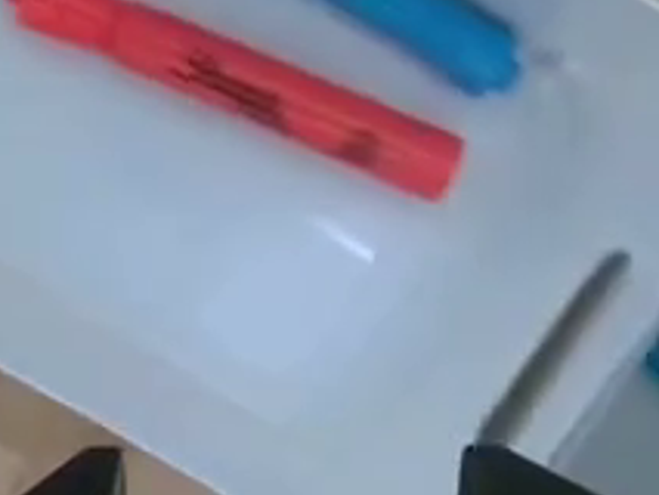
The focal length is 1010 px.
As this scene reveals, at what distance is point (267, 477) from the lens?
256mm

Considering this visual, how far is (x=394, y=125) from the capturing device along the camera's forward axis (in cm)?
25.8

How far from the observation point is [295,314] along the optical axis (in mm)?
277

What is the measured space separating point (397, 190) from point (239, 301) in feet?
0.170

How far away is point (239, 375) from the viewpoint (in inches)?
10.80

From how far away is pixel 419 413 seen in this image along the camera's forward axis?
269 millimetres

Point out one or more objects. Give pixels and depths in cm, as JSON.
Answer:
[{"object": "red marker", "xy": [233, 78], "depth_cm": 25.1}]

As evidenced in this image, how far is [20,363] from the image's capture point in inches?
9.35

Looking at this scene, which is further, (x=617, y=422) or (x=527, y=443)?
(x=617, y=422)

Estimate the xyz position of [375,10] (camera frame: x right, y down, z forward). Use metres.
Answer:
(0.010, -0.058, 0.253)

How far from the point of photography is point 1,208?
0.866 feet

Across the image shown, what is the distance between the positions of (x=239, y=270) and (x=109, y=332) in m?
0.039

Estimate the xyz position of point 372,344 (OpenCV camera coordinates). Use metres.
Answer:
(0.011, 0.027, 0.281)

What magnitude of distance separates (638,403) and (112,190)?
16.0 cm

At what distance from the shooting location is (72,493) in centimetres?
8.8
